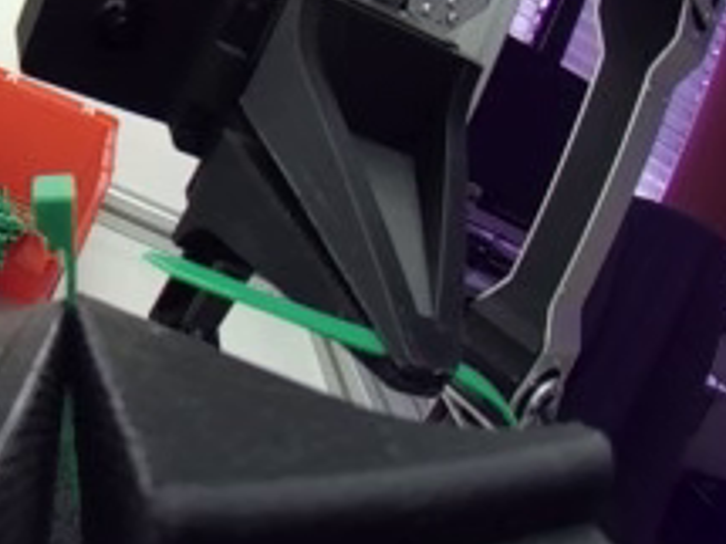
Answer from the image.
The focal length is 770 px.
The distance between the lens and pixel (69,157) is 26.1 inches.
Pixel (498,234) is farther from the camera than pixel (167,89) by 78.6 inches.
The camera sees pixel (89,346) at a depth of 3.2 inches.
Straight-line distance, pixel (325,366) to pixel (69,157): 12.4 inches.
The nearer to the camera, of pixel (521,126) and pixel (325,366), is pixel (325,366).
